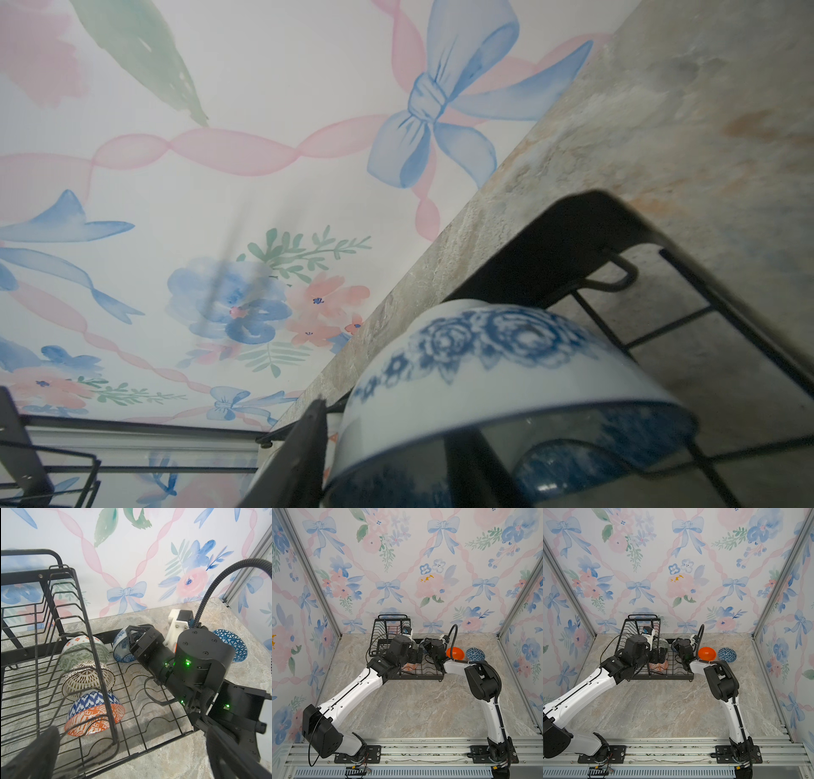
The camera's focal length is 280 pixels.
To point the jaws dead-on at the glossy floral bowl located at [498, 377], how much should they move horizontally and vertically in the gripper's frame? Use cm. Answer: Slide 2.7cm right and 3.4cm up.
What distance separates the glossy floral bowl located at [498, 377] from the camera? Use cm. Answer: Roughly 6.6cm.
